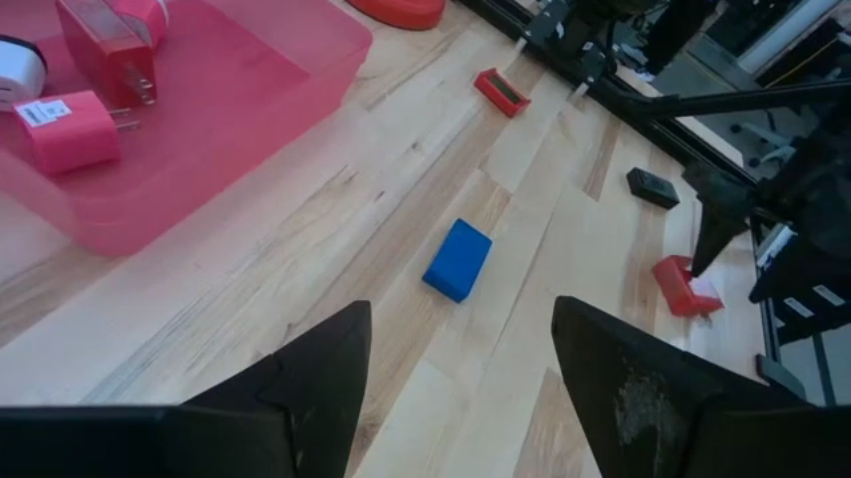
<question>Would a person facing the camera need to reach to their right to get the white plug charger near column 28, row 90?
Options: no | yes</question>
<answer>yes</answer>
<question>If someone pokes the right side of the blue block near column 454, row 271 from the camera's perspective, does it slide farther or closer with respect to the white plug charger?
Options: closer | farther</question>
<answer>closer</answer>
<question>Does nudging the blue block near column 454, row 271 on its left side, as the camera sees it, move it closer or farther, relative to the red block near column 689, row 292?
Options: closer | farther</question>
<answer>closer</answer>
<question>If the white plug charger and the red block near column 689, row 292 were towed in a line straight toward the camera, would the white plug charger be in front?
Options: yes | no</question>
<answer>yes</answer>
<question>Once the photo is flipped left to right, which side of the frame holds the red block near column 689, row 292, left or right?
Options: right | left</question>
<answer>left</answer>
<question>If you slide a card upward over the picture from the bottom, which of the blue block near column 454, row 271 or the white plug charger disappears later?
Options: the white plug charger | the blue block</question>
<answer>the white plug charger</answer>
